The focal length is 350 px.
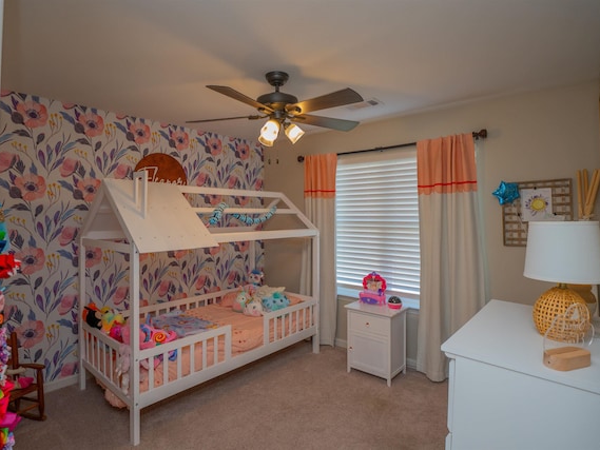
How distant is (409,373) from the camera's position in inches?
131

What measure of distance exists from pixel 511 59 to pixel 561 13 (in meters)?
0.51

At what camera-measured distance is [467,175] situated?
3021 millimetres

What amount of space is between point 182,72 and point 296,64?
2.52ft

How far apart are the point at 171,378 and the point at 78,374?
1.19 metres

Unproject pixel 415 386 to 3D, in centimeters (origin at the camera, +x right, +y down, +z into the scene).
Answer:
(101, 142, 309)

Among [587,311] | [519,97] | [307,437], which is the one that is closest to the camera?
[587,311]

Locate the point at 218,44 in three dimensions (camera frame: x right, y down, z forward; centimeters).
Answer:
(-46, -102, 195)

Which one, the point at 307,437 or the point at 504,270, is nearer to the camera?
the point at 307,437

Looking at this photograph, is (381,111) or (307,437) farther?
(381,111)

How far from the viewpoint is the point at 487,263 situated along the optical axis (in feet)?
9.86

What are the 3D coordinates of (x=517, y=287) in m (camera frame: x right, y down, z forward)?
(1.75, 0.50, 2.87)

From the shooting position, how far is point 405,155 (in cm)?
348

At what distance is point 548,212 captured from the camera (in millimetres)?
2727

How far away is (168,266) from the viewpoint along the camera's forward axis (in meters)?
3.57

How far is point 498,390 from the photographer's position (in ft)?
4.40

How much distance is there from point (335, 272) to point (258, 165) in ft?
5.83

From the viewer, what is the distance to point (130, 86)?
2554 mm

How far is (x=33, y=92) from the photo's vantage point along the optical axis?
2.65 m

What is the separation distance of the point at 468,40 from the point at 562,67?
2.92ft

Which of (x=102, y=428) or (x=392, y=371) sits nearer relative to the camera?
(x=102, y=428)

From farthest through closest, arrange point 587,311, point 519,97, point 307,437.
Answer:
point 519,97 → point 307,437 → point 587,311

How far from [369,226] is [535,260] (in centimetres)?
225
